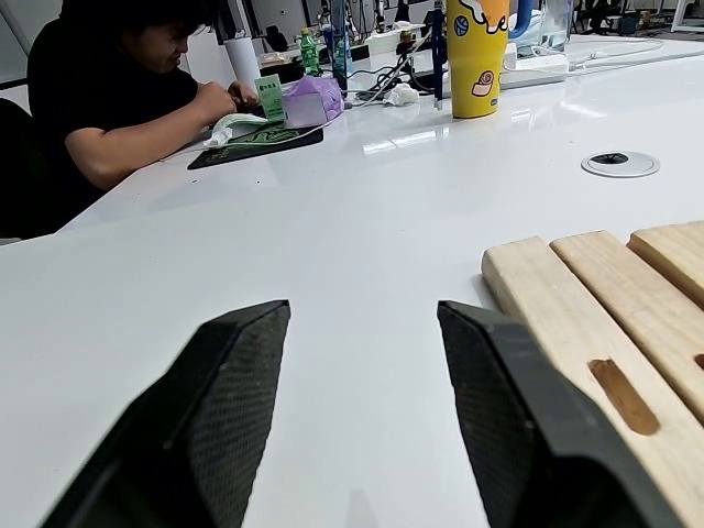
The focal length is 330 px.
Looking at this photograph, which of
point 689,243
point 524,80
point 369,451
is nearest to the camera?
point 369,451

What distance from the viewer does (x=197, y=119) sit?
703mm

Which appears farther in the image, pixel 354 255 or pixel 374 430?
pixel 354 255

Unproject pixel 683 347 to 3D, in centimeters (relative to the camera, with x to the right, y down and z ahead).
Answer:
(12.3, 2.2, 12.6)

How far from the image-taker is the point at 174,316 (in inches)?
9.46

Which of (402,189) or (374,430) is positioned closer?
(374,430)

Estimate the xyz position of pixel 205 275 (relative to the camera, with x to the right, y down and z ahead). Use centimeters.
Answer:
(-12.8, -1.1, 27.8)

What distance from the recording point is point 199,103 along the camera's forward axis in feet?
2.32

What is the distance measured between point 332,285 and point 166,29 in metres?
0.77

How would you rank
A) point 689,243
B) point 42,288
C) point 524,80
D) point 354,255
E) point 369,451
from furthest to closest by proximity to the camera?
point 524,80 > point 42,288 > point 354,255 > point 689,243 > point 369,451

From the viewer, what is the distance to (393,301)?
208mm

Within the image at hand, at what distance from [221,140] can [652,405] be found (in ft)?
2.37

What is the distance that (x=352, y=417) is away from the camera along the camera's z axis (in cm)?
15.1

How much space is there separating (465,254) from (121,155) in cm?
67.1

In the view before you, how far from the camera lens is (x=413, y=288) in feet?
0.70

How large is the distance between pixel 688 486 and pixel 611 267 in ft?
0.34

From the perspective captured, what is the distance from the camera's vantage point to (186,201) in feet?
1.44

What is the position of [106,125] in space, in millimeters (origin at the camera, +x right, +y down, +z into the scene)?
(-479, -307, 630)

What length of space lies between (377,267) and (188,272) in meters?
0.17

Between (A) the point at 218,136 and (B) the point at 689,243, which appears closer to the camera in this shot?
(B) the point at 689,243

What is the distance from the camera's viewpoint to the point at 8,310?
11.51 inches

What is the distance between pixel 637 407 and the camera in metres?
0.11

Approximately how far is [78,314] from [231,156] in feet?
1.32
